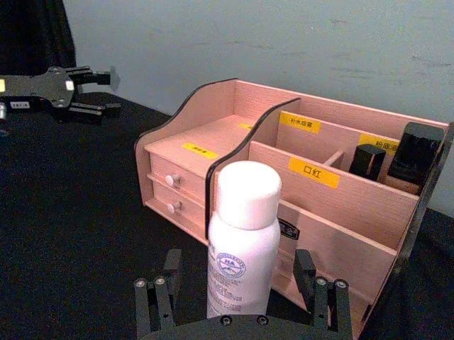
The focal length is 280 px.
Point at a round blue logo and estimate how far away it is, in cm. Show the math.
Location: (230, 265)
Edge pixels: (216, 259), (244, 273)
Apparent size = √((244 − 216)² + (273 − 259)²) = 31 px
Actual size ≈ 1.8 cm
Distance from the camera = focal length × actual size / apparent size = 280 × 1.8 / 31 = 16.3 cm
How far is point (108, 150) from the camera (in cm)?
49.9
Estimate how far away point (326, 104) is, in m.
0.34
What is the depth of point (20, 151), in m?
0.48
